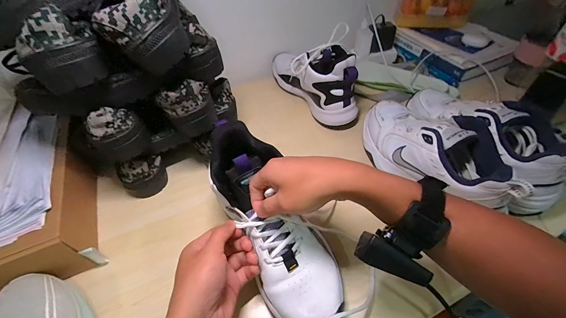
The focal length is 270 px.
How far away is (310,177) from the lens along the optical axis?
0.897ft

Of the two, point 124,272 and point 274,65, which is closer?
point 124,272

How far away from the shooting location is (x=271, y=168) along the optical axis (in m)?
0.298

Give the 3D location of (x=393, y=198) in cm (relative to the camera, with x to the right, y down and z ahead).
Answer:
(10.3, 3.7, 25.0)

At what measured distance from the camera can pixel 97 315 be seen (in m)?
0.344

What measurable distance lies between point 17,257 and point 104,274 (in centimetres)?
10.0

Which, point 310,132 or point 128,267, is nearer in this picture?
point 128,267

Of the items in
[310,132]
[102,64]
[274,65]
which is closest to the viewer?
[102,64]

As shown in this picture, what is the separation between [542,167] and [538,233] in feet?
0.591

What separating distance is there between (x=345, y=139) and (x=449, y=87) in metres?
0.291

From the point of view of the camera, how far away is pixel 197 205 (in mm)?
458

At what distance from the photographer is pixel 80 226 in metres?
0.388

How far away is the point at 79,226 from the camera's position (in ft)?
1.263

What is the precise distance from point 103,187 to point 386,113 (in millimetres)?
524

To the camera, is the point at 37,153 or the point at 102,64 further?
the point at 37,153

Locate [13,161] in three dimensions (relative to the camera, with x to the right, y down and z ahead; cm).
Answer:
(-38.1, 0.4, 37.8)

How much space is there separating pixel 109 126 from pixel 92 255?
17.6 cm

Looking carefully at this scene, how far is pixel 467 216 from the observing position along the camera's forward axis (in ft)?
0.774

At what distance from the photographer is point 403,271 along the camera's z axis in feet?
0.866

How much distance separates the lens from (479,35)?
26.52 inches

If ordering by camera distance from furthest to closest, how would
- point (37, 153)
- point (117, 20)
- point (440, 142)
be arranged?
point (37, 153), point (440, 142), point (117, 20)

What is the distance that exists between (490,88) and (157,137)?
69.1cm

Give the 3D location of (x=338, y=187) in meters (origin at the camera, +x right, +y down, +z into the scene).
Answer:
(0.055, 0.029, 0.265)
